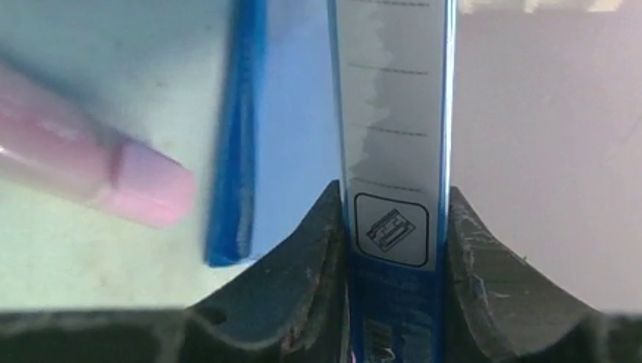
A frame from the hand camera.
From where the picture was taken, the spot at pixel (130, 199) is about nineteen centimetres away.
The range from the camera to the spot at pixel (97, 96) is twenty centimetres.
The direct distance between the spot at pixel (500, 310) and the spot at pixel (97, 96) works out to sixteen centimetres.
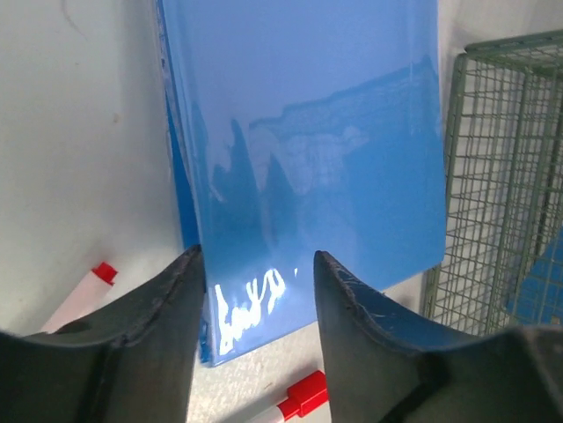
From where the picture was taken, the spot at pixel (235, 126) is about fourteen centimetres away.
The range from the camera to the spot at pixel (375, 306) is nine centimetres.
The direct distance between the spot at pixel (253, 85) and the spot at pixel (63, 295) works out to ten centimetres.
